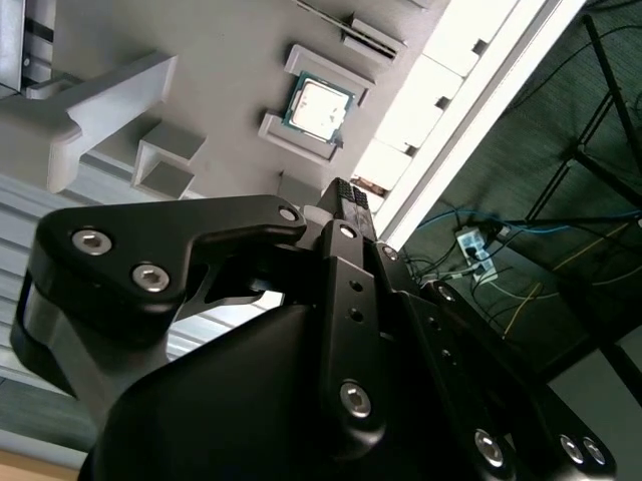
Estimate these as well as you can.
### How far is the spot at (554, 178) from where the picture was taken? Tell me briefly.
Depth: 1186 millimeters.

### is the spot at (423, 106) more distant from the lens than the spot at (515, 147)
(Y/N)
N

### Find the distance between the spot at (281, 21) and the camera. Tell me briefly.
245 millimeters from the camera.

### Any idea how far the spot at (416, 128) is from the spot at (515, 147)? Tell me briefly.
Somewhere around 1019 millimeters.

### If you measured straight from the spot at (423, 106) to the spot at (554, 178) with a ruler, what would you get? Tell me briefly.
Around 1110 millimeters, point to point.

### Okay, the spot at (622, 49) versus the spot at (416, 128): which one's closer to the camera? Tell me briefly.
The spot at (416, 128), by the look of it.

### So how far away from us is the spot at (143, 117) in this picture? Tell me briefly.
It's about 282 millimeters away.

